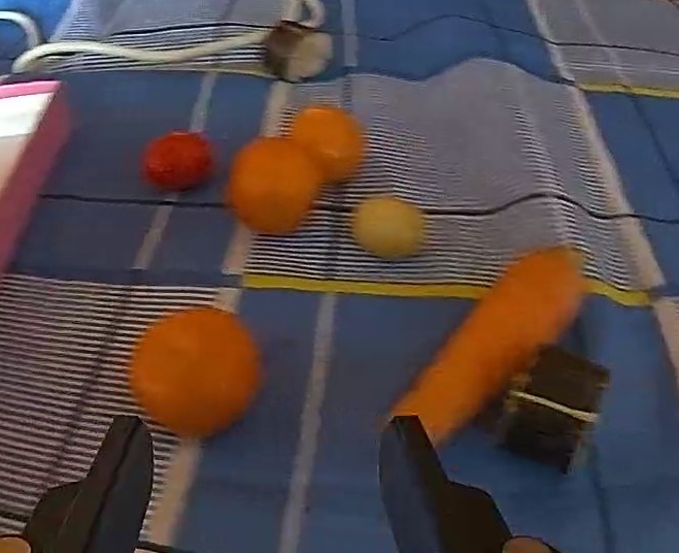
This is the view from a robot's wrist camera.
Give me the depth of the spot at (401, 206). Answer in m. 0.242 m
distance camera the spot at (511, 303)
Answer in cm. 20.1 cm
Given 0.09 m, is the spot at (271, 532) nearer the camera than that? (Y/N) N
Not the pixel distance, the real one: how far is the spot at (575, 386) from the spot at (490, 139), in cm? 15.5 cm
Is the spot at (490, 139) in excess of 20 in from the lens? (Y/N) N
